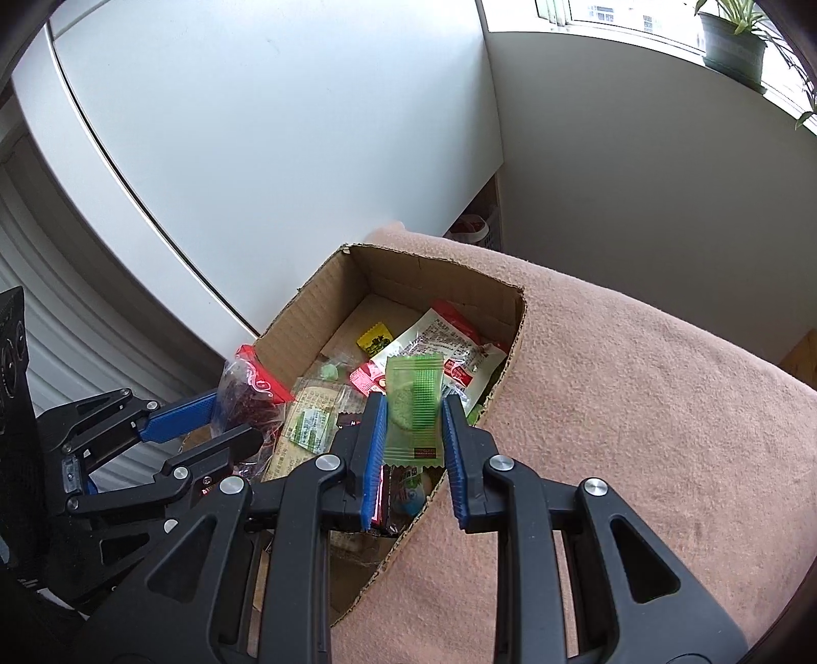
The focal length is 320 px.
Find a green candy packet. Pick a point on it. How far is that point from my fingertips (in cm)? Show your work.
Where the fingertips would meet: at (412, 410), depth ~ 12.9 cm
Green candy packet: at (412, 377), depth ~ 12.6 cm
Ahead = object depth - fingertip depth = 12.6 - 12.9 = -0.3 cm
Right of the fingertips ~ 0.0 cm
Down from the fingertips ~ -1.5 cm
Straight-line distance = sqrt(ahead**2 + right**2 + down**2) = sqrt((-0.3)**2 + 0.0**2 + (-1.5)**2) = 1.5 cm
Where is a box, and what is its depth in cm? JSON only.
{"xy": [367, 284], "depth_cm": 29.8}
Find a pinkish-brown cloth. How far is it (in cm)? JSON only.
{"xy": [628, 388], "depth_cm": 19.0}
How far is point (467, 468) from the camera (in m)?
0.077
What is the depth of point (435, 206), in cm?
48.8
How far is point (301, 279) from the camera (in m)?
0.324
